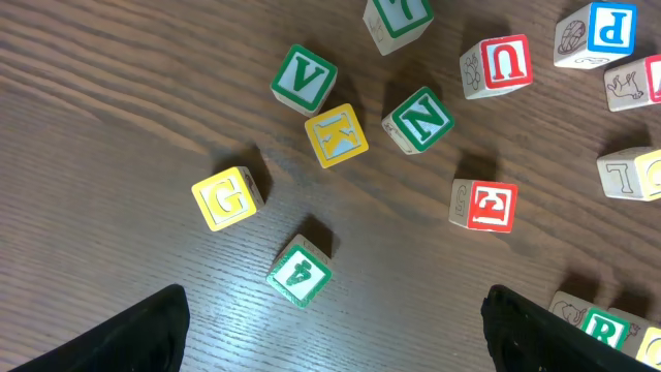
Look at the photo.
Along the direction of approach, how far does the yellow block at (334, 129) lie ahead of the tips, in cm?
12.2
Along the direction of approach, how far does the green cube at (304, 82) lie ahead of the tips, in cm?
13.2
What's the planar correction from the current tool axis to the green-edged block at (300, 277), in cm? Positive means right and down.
[-1.9, 6.5]
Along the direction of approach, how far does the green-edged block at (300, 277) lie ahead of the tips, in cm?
8.6
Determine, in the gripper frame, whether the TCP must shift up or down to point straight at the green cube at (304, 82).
up
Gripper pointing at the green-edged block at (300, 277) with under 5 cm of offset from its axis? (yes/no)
No
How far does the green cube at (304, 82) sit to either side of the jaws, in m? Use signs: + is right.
-0.016
